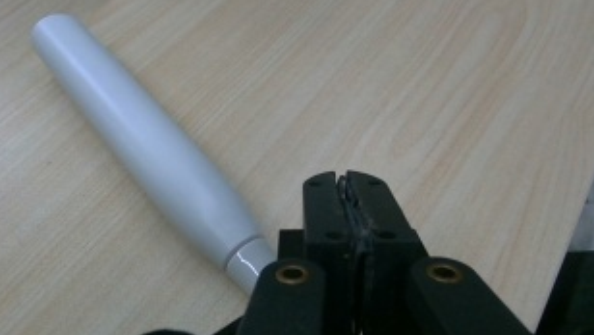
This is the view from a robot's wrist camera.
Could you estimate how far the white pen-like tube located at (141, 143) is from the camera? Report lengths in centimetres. About 15.5cm.
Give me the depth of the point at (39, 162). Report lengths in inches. About 6.8in.
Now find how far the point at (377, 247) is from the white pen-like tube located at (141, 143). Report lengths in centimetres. About 11.1cm.
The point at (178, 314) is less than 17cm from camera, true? Yes.
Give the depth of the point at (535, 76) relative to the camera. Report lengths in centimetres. About 18.0cm.
